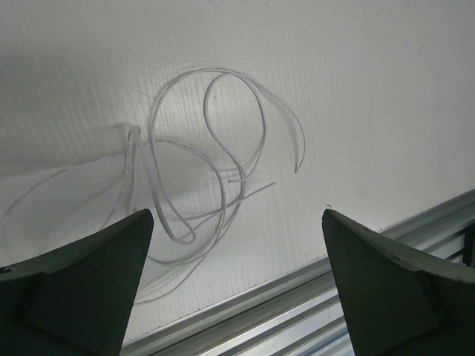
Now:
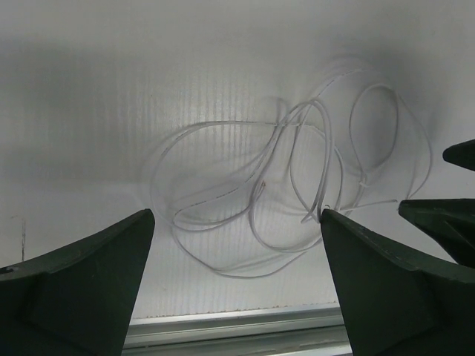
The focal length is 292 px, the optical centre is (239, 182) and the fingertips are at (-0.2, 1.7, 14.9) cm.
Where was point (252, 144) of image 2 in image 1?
[106, 179]
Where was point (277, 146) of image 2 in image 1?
[135, 171]
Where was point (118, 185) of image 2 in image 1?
out of view
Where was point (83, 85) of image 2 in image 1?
out of view
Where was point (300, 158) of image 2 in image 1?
[165, 174]
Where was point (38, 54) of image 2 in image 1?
out of view
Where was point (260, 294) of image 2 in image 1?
[174, 306]
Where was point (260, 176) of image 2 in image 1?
[129, 205]
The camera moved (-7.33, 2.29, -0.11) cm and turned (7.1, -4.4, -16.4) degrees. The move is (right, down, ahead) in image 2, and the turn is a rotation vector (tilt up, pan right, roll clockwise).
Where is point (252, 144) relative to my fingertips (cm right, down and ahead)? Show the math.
Match in image 1: (106, 179)
Lens distortion: small
Corrected for the turn = (106, 179) rotated by (-7.1, 4.4, 16.4) degrees = (133, 181)
Shift in x = 133 - 252 = -119 px
Pixels from centre = 133 - 239 = -106 px
Depth = (focal length × move right - pixels from centre × move ahead) / shift = (292 × (-7.33) - (-106) × (-0.11)) / (-119) = (-2140.36 - 11.66) / (-119) = -2152.02 / (-119) = 18.1 cm
Right of the camera = (x - centre x) × depth / focal length = (252 - 239) × 18.1 / 292 = 0.8 cm
Down from the camera = (y - centre y) × depth / focal length = (144 - 182) × 18.1 / 292 = -2.4 cm
From the fingertips = (right, down, depth) - fingertips = (0.8, -2.4, 18.1) - (-0.2, 1.7, 14.9) = (1.0, -4.1, 3.2) cm
Between the fingers? no
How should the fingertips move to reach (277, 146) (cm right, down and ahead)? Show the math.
Match in image 1: (135, 171)
Lens distortion: small
Corrected for the turn = (135, 171) rotated by (-7.1, 4.4, 16.4) degrees = (162, 182)
Shift in x = 162 - 277 = -115 px
Pixels from centre = 162 - 239 = -77 px
Depth = (focal length × move right - pixels from centre × move ahead) / shift = (292 × (-7.33) - (-77) × (-0.11)) / (-115) = (-2140.36 - 8.47) / (-115) = -2148.83 / (-115) = 18.7 cm
Right of the camera = (x - centre x) × depth / focal length = (277 - 239) × 18.7 / 292 = 2.4 cm
Down from the camera = (y - centre y) × depth / focal length = (146 - 182) × 18.7 / 292 = -2.3 cm
From the fingertips = (right, down, depth) - fingertips = (2.4, -2.3, 18.7) - (-0.2, 1.7, 14.9) = (2.6, -4.0, 3.8) cm
Between the fingers? no
